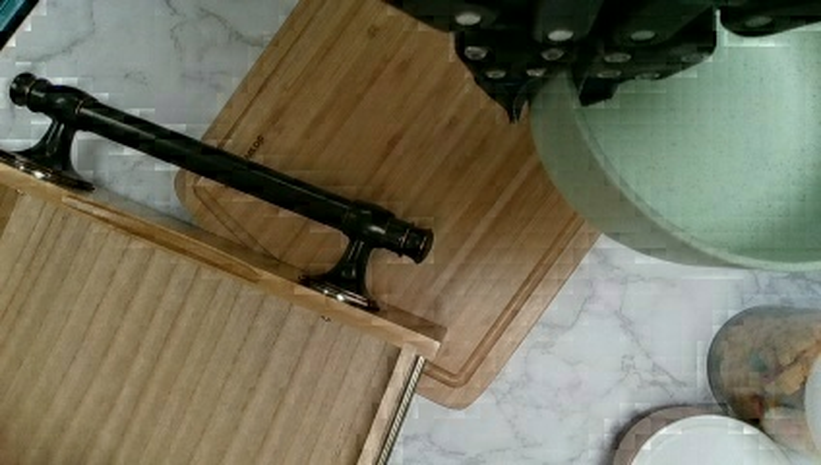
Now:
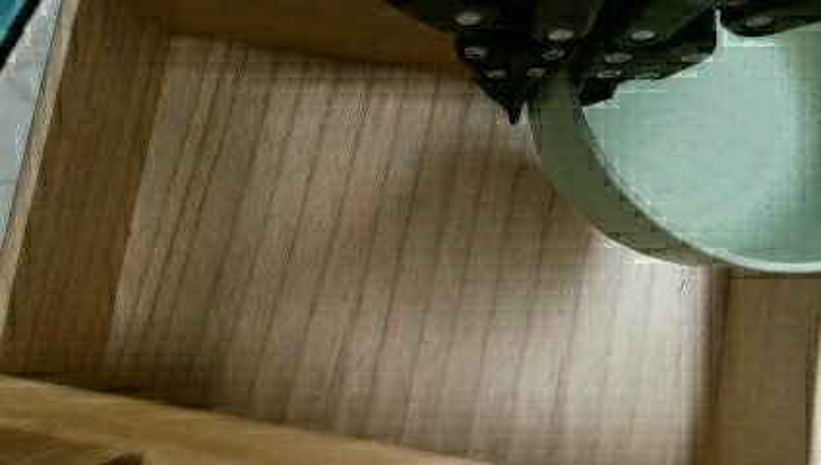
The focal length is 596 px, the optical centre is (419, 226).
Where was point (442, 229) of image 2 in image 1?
[181, 368]
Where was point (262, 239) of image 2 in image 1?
[56, 344]
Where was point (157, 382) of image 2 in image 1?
out of view
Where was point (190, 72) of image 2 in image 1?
[33, 208]
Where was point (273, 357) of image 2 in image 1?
[46, 431]
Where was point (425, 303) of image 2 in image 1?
[156, 419]
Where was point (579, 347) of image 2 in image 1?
out of view
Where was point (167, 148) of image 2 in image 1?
[6, 261]
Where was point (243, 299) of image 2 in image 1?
[34, 384]
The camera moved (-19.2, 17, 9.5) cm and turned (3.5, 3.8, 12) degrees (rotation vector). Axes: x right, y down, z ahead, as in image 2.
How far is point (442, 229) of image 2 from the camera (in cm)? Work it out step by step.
Same point in image 1: (181, 368)
Lens distortion: small
Corrected for the turn = (181, 368) rotated by (-3.5, -3.8, -12) degrees = (170, 465)
Shift in x = 170 - 442 = -272 px
Pixels from centre = 170 - 419 = -249 px
Depth = (focal length * move right - pixels from centre * move ahead) / shift = (596 * (-19.2) - (-249) * 9.5) / (-272) = (-11443.2 - (-2365.5)) / (-272) = -9077.7 / (-272) = 33.4 cm
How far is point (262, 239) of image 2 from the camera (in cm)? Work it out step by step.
Same point in image 1: (56, 344)
Lens distortion: small
Corrected for the turn = (56, 344) rotated by (-3.5, -3.8, -12) degrees = (31, 470)
Shift in x = 31 - 262 = -231 px
Pixels from centre = 31 - 419 = -388 px
Depth = (focal length * move right - pixels from centre * move ahead) / shift = (596 * (-19.2) - (-388) * 9.5) / (-231) = (-11443.2 - (-3686)) / (-231) = -7757.2 / (-231) = 33.6 cm
